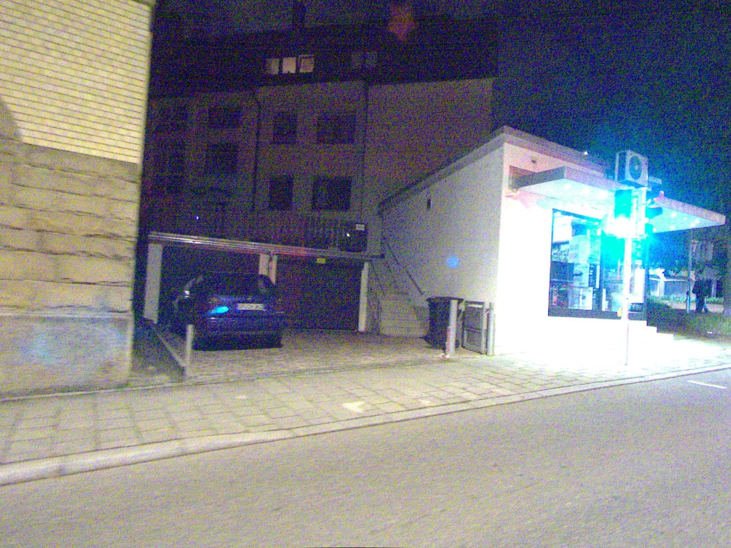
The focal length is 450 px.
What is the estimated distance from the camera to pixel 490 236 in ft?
29.8

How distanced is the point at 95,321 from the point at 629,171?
426 inches

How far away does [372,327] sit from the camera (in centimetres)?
1259

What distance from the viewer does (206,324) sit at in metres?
7.64

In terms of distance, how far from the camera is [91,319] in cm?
520

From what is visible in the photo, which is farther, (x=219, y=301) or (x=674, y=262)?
(x=674, y=262)

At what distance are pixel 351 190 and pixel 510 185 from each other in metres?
9.93

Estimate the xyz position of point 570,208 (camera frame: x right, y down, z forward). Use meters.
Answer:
(4.54, -1.40, 10.04)

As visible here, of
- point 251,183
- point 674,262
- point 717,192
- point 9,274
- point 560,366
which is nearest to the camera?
point 9,274

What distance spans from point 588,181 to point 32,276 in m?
8.70

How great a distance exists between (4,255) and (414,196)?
10.3 meters

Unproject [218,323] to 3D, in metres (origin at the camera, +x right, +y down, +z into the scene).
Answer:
(-2.56, 0.83, 7.76)

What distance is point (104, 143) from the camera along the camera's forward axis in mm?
5357

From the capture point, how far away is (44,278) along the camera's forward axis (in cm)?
502

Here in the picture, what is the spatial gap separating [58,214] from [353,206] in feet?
44.4

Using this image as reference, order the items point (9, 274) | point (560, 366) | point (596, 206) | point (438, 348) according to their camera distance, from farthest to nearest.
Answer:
point (596, 206), point (438, 348), point (560, 366), point (9, 274)

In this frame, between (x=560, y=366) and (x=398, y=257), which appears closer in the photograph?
(x=560, y=366)

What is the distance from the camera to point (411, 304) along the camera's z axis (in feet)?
43.0

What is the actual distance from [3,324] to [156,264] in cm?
705

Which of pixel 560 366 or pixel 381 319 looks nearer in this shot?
pixel 560 366

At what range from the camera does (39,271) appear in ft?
16.4

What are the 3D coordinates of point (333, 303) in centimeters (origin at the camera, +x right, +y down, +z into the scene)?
(-95, 85, 1341)

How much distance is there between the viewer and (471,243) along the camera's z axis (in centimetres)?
986
